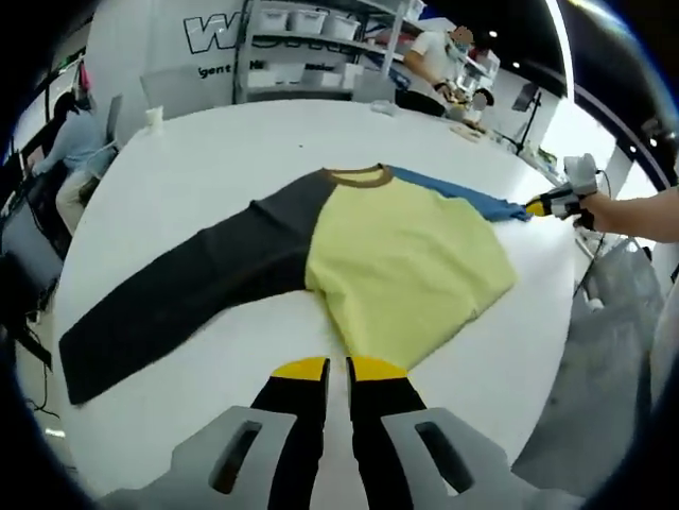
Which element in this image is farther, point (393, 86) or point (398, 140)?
point (393, 86)

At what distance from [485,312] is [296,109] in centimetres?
80.1

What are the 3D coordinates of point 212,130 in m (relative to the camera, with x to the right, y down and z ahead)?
(-0.348, -0.331, 0.456)

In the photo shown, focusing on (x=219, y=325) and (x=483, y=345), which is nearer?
(x=219, y=325)

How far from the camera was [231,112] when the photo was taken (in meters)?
0.602

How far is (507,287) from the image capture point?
0.816 ft

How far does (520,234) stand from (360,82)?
2.112m

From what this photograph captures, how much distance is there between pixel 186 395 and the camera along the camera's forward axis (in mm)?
113

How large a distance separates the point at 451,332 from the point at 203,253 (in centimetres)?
26.0

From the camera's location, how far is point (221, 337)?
0.153 meters

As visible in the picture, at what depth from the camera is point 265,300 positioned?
18.5 centimetres

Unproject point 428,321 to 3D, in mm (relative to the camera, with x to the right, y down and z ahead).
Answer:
(80, 63, 197)

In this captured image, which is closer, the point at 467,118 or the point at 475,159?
the point at 475,159

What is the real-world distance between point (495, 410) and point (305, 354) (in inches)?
7.48

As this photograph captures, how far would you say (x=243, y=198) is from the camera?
274 mm

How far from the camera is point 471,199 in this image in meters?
0.404

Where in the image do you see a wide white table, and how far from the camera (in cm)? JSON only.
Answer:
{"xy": [223, 159], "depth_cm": 34.2}

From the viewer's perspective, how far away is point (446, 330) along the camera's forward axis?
0.192 m
